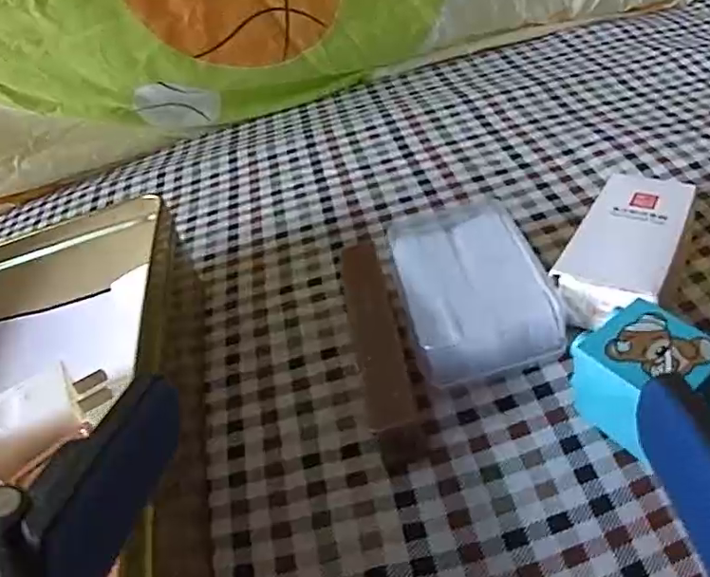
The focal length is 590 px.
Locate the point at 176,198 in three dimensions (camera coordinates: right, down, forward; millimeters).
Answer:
(-119, -57, 369)

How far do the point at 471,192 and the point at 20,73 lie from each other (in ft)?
1.062

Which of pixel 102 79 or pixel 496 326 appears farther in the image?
pixel 102 79

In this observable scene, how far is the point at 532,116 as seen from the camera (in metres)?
0.344

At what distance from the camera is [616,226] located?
0.204 m

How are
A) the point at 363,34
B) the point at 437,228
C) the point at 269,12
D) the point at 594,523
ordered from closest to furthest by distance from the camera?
the point at 594,523 → the point at 437,228 → the point at 269,12 → the point at 363,34

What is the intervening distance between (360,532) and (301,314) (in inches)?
4.31

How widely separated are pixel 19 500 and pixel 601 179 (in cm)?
28.1

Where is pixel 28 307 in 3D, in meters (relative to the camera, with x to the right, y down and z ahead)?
(-0.181, 0.016, 0.286)

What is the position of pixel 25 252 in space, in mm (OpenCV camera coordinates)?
(-174, -14, 271)

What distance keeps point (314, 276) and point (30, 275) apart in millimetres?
156

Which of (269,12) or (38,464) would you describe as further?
(269,12)

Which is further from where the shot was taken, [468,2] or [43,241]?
[468,2]

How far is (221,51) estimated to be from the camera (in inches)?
14.63

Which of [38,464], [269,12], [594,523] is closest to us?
[594,523]

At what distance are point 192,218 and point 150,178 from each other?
82mm

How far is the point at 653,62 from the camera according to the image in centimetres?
36.4

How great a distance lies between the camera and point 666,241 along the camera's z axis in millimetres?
190

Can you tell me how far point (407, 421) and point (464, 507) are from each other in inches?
1.25

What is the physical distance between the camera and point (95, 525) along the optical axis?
0.264 ft

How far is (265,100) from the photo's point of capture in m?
0.420

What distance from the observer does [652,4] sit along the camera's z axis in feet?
1.417

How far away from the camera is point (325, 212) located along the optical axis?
312 mm
